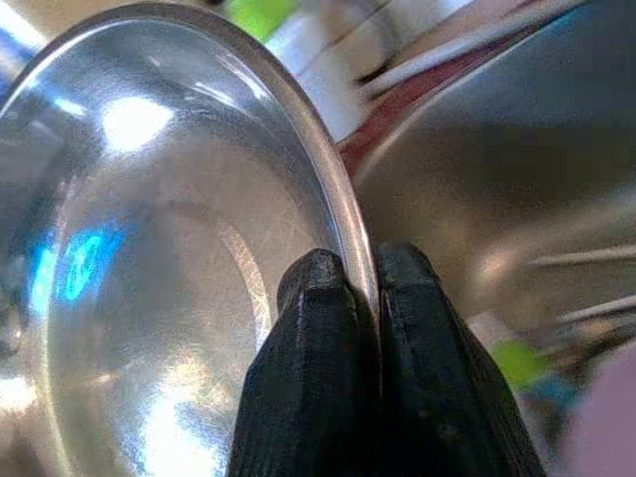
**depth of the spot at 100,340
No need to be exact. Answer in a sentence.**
The depth is 0.17 m.

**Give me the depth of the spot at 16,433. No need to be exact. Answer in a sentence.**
It's 0.17 m away.

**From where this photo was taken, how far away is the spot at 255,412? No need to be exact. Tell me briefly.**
0.06 m or so.

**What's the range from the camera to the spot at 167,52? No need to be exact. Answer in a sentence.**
I'd estimate 0.13 m.

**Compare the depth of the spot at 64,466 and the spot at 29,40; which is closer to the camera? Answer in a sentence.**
That's the spot at 64,466.

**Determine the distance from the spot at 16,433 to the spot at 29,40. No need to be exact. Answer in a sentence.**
I get 0.20 m.

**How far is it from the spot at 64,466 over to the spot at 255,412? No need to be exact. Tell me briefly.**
approx 0.14 m

